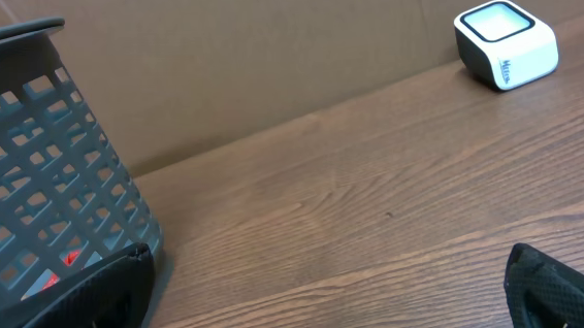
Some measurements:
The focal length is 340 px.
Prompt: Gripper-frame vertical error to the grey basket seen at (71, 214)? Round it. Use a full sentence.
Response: Shift 0.10 m down.

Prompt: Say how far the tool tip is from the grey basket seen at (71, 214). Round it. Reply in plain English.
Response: Distance from the fingertips to the grey basket seen at (71, 214): 0.27 m.

